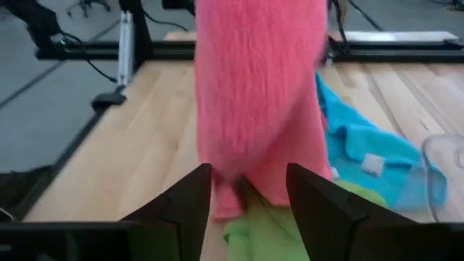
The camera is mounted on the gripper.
From the wrist camera, does the green towel at pixel (262, 235) show up left or right of the gripper?
Answer: Right.
With 10 cm more along my pointing direction, would I still be short of the small white tag at pixel (373, 163)? (yes/no)
Answer: Yes.
What vertical jog, in the gripper frame, puts the fingertips in line with the green towel at pixel (262, 235)?
Answer: Down by 10.0 cm.
can u tell if the blue towel at pixel (355, 138) is left or right of gripper
Answer: Right.
The small white tag at pixel (373, 163) sideways from the fingers: how far?
Answer: Right by 16.2 cm.
